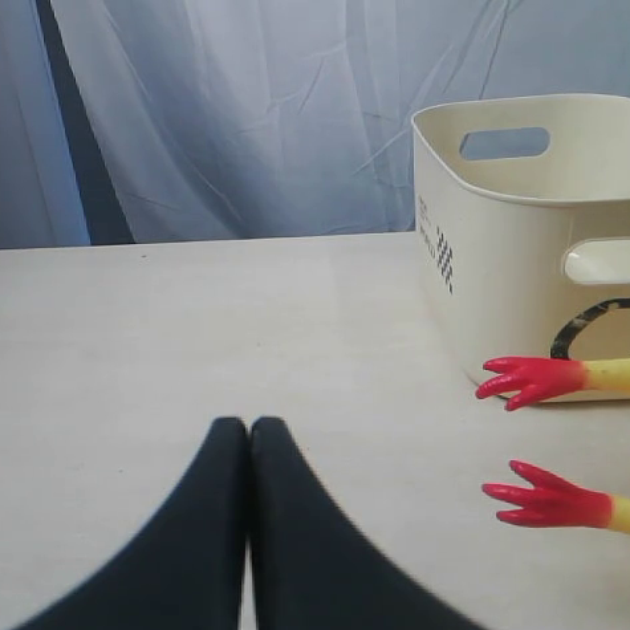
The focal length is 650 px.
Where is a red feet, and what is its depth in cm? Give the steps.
Location: (556, 503)
Opposite edges: (539, 527), (554, 475)
Size in the image = sqrt((554 - 539)**2 + (527 - 475)**2) = 54 px
Real size ~ 2.1 cm
Depth = focal length * real size / size in the image = 650 * 2.1 / 54 = 25.3 cm
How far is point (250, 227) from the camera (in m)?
0.946
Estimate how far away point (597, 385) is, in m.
0.267
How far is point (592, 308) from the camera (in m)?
0.374
